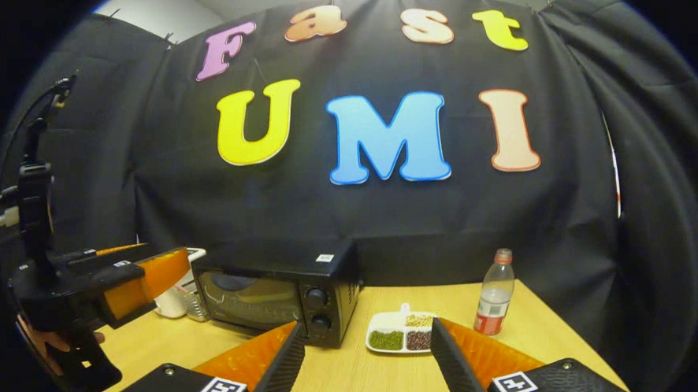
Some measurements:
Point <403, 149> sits 0.68 meters from the camera.
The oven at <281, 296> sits 0.42 meters from the camera.
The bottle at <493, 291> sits 0.33 meters from the camera.
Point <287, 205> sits 0.74 meters from the camera.
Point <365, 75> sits 0.71 meters from the camera.
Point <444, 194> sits 0.66 meters from the camera.
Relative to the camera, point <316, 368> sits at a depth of 0.35 meters.
